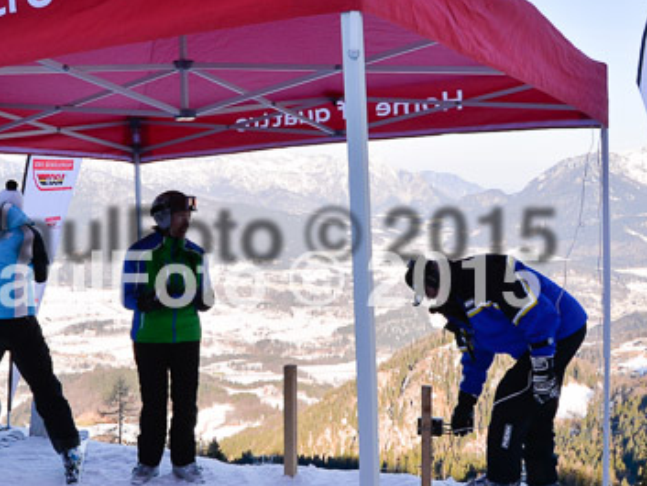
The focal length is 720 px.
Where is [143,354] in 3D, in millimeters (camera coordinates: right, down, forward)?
(-1072, 668, 4179)

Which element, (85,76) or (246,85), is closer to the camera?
(85,76)

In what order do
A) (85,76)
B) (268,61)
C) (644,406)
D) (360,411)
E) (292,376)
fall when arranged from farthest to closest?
(644,406)
(292,376)
(268,61)
(85,76)
(360,411)

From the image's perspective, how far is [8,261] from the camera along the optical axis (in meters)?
3.63

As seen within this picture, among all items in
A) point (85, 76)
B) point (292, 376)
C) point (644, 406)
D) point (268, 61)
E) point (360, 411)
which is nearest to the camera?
point (360, 411)

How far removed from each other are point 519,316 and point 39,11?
2745 mm

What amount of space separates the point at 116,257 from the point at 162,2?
114 inches

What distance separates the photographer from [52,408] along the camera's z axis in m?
3.76

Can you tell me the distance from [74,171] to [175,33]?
439 centimetres

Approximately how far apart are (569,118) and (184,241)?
239 cm

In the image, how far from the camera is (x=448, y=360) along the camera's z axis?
2728 inches

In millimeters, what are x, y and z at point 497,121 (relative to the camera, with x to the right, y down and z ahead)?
(1124, -785, 4931)

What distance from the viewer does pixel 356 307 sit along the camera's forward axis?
6.83 feet

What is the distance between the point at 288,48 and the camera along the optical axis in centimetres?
377

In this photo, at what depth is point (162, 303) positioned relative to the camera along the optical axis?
4144 mm

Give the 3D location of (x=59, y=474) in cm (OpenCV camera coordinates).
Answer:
(-170, 149, 441)

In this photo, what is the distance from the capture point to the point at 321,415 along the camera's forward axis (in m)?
71.8

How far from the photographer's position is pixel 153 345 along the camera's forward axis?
13.7ft

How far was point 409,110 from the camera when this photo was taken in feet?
15.9

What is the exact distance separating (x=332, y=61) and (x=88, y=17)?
210 centimetres

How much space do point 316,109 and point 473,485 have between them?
2.59 metres

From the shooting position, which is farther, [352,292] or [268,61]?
[268,61]

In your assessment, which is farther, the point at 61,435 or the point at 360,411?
the point at 61,435
